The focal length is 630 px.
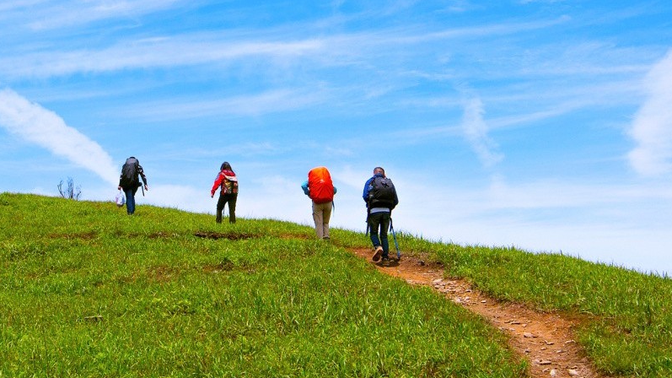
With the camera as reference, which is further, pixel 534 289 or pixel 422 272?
pixel 422 272

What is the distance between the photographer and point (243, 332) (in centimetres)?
1100

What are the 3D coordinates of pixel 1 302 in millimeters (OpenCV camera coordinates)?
(-7424, 2517, 14212)

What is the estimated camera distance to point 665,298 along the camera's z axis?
12.7 metres

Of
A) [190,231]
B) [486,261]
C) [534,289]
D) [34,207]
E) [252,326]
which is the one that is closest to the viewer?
[252,326]

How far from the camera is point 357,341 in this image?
34.0 feet

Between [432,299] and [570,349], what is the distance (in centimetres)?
281

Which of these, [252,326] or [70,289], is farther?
[70,289]

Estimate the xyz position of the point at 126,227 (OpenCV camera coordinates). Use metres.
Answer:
(-7.16, 1.32, 21.82)

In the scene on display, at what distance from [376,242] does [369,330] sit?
719cm

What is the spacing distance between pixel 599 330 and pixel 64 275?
12496mm

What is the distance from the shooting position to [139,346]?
34.5 ft

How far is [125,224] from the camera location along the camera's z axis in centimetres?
2260

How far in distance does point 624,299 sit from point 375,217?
22.6 feet

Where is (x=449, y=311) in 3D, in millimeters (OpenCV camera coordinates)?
(2160, 2329, 12046)

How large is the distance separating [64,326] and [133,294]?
6.74ft

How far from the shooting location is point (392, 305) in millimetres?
12112

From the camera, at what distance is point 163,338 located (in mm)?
10889

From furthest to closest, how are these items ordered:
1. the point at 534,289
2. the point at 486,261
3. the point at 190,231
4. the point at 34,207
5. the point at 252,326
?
the point at 34,207 → the point at 190,231 → the point at 486,261 → the point at 534,289 → the point at 252,326

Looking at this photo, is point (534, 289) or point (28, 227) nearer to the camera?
point (534, 289)

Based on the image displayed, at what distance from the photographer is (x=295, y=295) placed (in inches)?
502

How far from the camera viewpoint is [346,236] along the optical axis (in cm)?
2149

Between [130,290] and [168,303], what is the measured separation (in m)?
1.75
